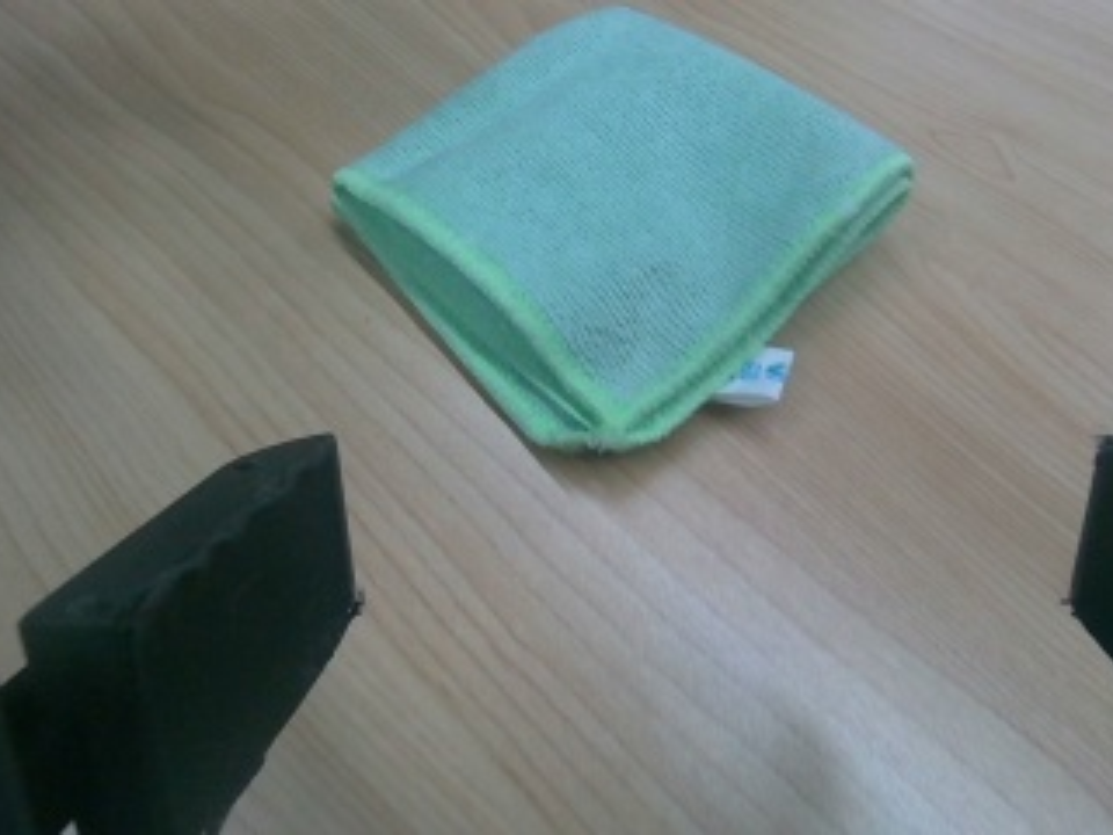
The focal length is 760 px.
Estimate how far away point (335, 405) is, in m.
0.198
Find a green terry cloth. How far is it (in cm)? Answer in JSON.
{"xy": [610, 213], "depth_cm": 19.8}
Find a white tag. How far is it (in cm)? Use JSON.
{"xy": [753, 391], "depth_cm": 18.8}
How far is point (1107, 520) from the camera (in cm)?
8.1
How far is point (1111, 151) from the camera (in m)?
0.249
